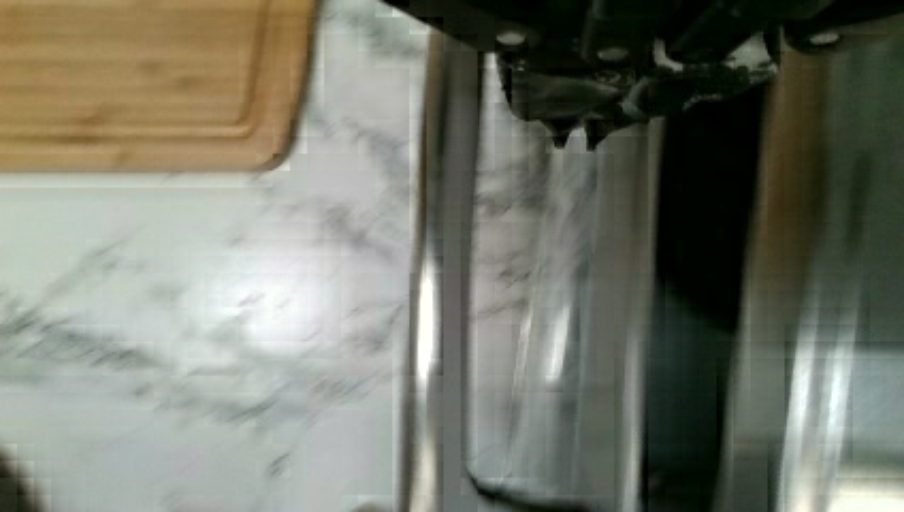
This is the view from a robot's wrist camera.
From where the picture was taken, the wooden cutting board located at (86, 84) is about 33.7 centimetres away.
